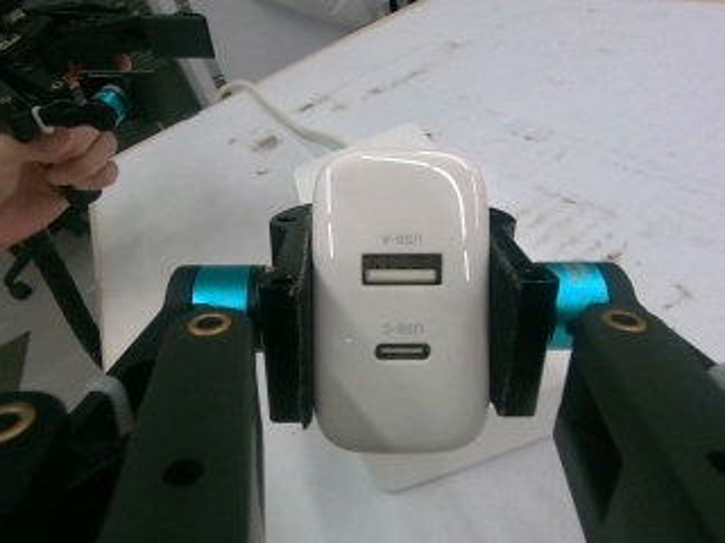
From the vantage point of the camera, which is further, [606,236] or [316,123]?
[316,123]

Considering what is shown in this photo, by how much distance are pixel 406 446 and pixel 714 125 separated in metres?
0.281

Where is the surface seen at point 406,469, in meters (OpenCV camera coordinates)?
(0.016, 0.072, 0.178)

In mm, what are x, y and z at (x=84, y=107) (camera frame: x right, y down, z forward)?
(-134, -79, 233)

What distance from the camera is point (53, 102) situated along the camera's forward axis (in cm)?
23.5

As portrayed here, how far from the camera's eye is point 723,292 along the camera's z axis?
0.197m

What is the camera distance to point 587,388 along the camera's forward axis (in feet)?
0.244

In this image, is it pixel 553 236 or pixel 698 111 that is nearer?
pixel 553 236

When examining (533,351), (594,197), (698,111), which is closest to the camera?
(533,351)

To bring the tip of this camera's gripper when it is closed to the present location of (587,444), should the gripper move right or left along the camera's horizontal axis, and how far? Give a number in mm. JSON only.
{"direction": "right", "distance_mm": 28}

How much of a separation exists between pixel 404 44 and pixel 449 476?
1.564 ft

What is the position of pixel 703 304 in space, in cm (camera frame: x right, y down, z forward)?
(13.4, 1.3, 19.6)

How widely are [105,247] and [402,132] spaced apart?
257 mm

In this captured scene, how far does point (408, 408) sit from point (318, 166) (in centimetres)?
24.2

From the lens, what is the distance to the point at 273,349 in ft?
0.283

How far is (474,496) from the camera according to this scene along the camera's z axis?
0.168 meters

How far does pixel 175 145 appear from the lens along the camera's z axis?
519mm

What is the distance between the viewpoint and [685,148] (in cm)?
26.7

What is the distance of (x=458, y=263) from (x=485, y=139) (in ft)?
0.879

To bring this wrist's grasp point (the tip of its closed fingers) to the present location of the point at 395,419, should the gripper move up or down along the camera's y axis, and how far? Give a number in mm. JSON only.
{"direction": "down", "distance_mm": 22}

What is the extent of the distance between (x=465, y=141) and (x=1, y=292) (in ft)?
7.647

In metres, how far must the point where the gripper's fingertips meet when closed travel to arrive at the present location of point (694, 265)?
0.166

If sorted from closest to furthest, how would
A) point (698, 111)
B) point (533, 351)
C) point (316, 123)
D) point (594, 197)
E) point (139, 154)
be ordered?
point (533, 351), point (594, 197), point (698, 111), point (316, 123), point (139, 154)

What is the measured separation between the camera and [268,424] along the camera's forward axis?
0.215 meters

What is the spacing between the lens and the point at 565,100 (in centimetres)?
34.2

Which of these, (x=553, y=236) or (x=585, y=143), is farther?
(x=585, y=143)

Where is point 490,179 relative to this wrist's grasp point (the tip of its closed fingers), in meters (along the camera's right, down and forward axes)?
(0.072, -0.062, 0.187)
